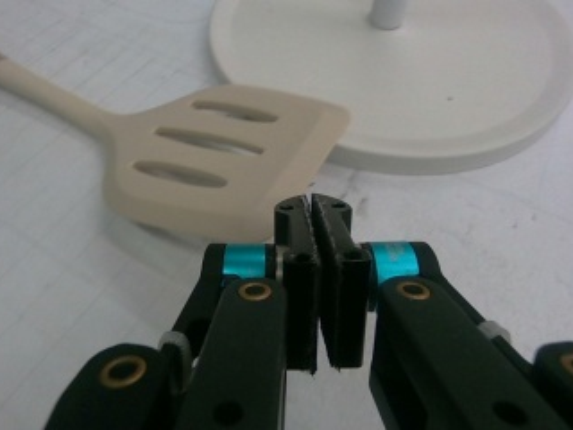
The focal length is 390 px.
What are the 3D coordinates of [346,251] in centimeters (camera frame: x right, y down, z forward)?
(1.2, 0.8, 8.1)

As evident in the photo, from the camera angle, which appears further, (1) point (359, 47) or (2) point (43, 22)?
(2) point (43, 22)

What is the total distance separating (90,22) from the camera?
241 millimetres

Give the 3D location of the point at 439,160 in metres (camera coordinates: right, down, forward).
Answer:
(0.068, -0.024, 0.176)

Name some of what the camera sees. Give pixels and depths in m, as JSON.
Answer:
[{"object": "blade", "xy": [221, 162], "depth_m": 0.165}]

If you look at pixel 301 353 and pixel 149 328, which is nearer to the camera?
pixel 301 353

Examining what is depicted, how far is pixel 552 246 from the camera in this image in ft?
0.541

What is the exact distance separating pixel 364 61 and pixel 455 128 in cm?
6.1

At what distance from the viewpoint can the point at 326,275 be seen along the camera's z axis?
0.084 m

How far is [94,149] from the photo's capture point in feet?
0.605

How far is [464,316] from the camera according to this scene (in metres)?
0.064

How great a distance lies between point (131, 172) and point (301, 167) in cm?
7.4

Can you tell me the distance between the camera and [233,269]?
3.28 inches

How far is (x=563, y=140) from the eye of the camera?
197 mm

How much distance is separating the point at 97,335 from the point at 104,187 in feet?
0.217

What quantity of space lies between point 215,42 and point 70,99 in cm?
8.4

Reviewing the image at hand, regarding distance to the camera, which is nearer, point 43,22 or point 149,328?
point 149,328

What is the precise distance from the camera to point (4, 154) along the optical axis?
181mm
